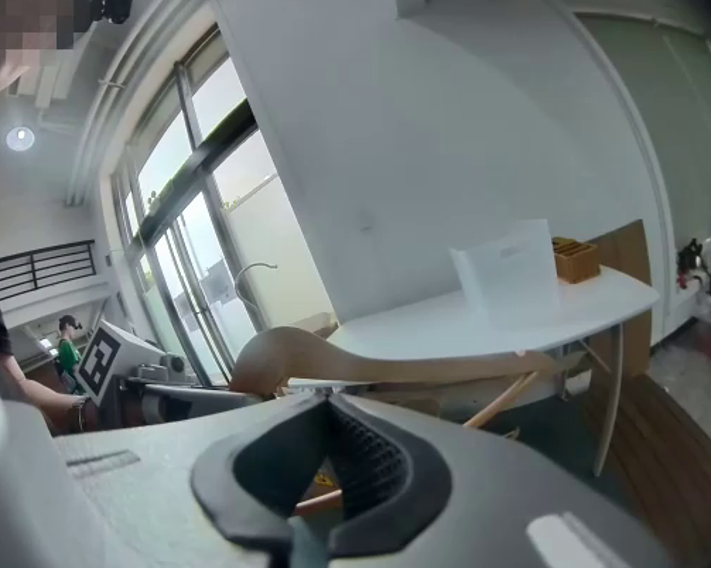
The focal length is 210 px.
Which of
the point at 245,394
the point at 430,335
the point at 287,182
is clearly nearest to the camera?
the point at 245,394

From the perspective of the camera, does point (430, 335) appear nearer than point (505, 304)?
No

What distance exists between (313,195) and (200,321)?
2.162 m

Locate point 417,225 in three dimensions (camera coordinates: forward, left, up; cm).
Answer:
(111.6, -33.5, 31.1)

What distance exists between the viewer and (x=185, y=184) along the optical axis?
1777 mm

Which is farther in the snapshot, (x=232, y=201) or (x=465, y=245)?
(x=232, y=201)

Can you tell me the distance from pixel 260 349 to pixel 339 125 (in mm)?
1351

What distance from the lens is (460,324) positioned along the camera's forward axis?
0.680 metres

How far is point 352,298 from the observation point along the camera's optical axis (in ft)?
4.267

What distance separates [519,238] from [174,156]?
3436 millimetres

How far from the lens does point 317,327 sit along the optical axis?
1177mm

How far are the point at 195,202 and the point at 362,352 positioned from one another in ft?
7.961

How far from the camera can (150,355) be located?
0.148m

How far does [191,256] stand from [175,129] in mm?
1791

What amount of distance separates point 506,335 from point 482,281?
155mm

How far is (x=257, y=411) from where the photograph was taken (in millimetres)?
77

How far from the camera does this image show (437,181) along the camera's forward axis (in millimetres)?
1039

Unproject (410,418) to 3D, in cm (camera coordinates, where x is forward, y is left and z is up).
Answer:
(8.0, -2.4, -5.6)

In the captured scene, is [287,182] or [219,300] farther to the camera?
[219,300]

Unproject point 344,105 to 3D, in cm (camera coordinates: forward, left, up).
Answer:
(105.2, 3.7, 105.7)

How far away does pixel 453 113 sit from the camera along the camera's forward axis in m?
0.928

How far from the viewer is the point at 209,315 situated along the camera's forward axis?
2143mm

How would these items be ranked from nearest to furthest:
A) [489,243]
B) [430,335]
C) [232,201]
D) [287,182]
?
1. [489,243]
2. [430,335]
3. [287,182]
4. [232,201]
